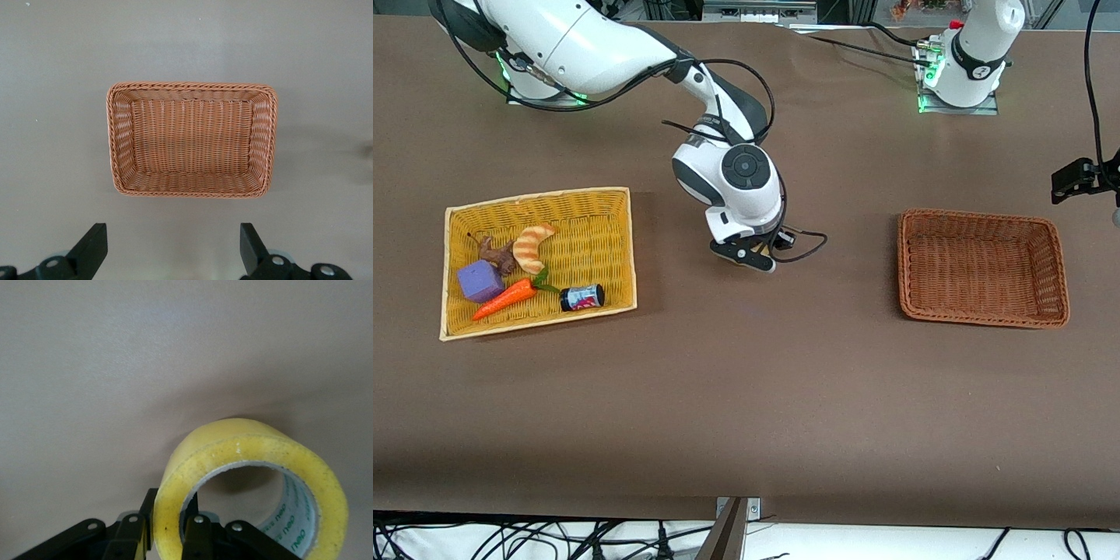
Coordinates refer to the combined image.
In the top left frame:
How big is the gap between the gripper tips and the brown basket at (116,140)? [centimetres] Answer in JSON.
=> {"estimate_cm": 35.0}
